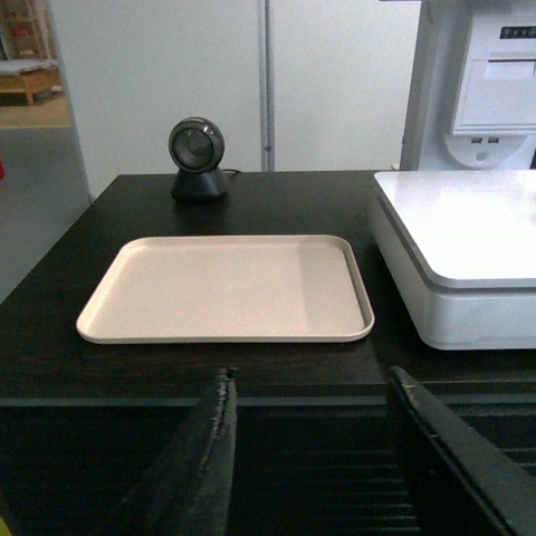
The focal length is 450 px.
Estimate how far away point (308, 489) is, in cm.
44.2
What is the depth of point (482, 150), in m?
0.650
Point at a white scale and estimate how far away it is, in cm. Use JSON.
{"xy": [487, 296], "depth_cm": 37.6}
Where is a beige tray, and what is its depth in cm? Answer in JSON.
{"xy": [182, 289], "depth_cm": 52.3}
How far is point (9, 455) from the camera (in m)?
0.438
